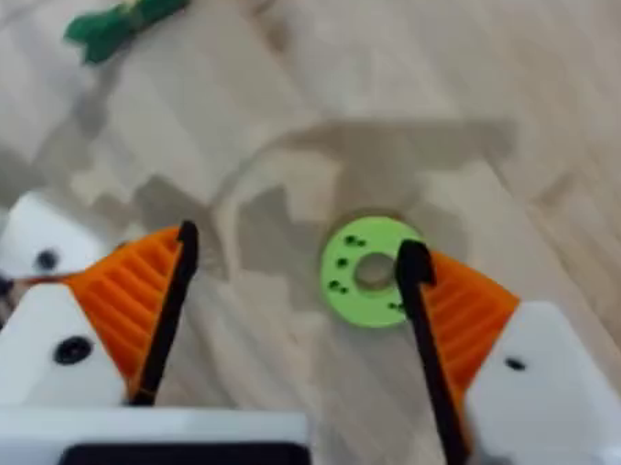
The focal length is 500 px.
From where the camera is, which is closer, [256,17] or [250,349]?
[256,17]

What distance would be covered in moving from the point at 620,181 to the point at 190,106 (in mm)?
339

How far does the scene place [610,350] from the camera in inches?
16.55

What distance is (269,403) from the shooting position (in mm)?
440

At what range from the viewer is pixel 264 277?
42.0 centimetres

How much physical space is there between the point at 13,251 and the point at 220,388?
0.248 metres

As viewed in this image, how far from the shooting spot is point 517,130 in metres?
0.391

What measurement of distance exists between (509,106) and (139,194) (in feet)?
0.985

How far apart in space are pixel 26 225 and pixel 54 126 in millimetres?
197

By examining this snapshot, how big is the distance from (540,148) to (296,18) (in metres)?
0.212

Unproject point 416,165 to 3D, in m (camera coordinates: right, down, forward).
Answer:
(0.083, -0.053, 0.398)

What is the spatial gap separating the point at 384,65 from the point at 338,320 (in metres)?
0.208

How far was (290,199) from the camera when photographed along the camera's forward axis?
0.406 meters

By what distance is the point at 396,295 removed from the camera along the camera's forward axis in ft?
1.302

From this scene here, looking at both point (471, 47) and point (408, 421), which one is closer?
point (471, 47)

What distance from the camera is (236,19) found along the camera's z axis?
38.1 cm

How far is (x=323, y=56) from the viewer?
385 mm

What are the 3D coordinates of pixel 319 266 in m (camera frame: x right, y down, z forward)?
(0.007, 0.028, 0.416)

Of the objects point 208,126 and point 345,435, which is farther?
point 345,435

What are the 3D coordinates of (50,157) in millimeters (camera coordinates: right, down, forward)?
(-216, -63, 406)

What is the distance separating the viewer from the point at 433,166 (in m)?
0.398
